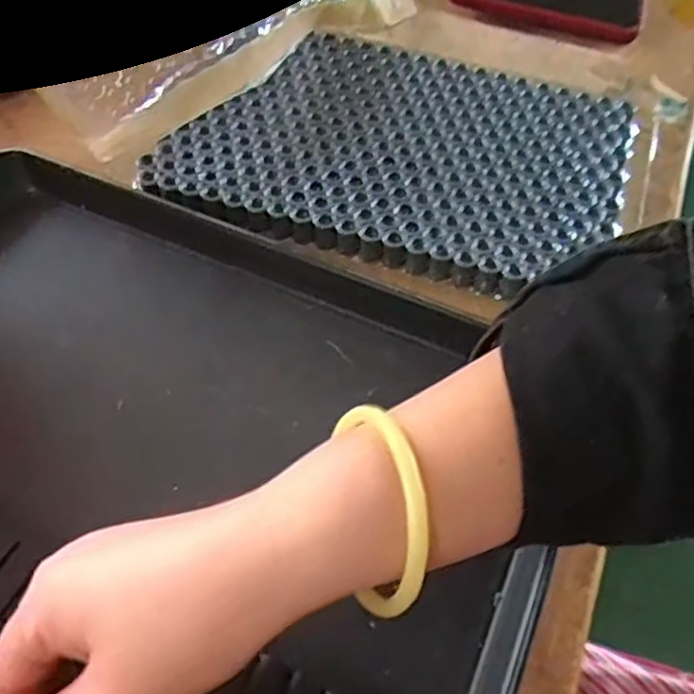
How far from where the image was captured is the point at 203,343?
15.60 inches

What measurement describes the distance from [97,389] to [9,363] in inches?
2.08

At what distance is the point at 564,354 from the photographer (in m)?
0.234

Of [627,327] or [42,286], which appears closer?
[627,327]

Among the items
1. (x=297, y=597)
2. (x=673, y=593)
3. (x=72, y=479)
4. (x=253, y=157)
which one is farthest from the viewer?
(x=673, y=593)

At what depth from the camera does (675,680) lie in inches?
16.97

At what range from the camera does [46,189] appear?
1.468ft

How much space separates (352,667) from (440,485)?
0.400 feet

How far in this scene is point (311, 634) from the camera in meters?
0.304

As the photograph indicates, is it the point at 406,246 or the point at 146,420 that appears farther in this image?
the point at 406,246

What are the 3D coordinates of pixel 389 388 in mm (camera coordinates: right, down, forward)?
(23, 22, 385)

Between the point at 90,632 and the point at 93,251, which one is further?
the point at 93,251

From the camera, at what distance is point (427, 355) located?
393 millimetres

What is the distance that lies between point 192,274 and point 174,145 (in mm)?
91

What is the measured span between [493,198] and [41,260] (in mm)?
279

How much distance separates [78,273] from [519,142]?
11.51 inches

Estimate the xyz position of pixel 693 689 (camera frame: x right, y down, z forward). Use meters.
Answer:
(0.208, 0.206, 0.425)

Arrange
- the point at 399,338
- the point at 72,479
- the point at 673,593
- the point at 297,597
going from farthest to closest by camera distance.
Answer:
the point at 673,593, the point at 399,338, the point at 72,479, the point at 297,597

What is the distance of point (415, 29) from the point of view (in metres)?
0.578

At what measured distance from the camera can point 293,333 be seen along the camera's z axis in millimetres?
402

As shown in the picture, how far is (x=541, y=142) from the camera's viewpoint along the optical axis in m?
0.466

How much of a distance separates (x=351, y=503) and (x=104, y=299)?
0.841 feet

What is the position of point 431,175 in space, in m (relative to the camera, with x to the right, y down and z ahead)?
(0.053, -0.107, 0.443)
